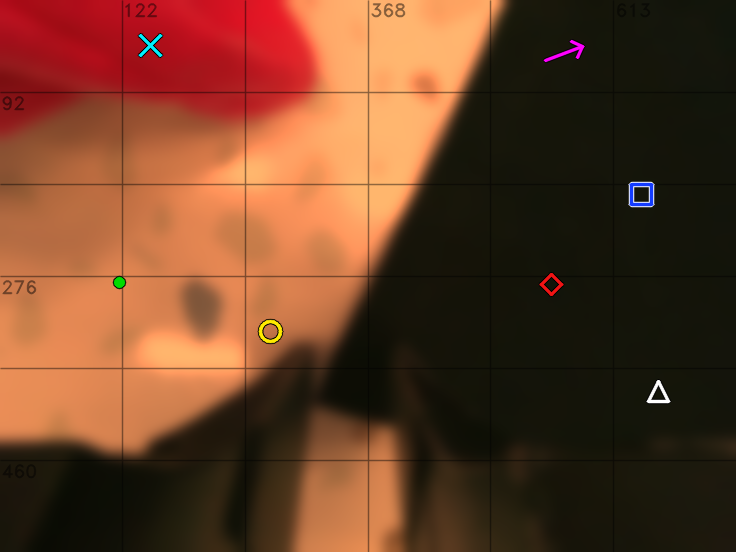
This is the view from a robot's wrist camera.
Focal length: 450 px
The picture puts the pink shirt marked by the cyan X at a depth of 0.08 m.
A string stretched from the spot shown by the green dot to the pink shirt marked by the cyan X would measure 0.08 m.
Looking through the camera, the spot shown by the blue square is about 0.16 m away.
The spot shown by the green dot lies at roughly 0.14 m from the camera.
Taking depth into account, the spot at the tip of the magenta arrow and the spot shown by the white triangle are 0.13 m apart.
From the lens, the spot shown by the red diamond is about 0.16 m away.
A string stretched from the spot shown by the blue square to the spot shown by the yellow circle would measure 0.14 m.
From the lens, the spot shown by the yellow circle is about 0.15 m away.
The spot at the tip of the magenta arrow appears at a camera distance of 0.15 m.
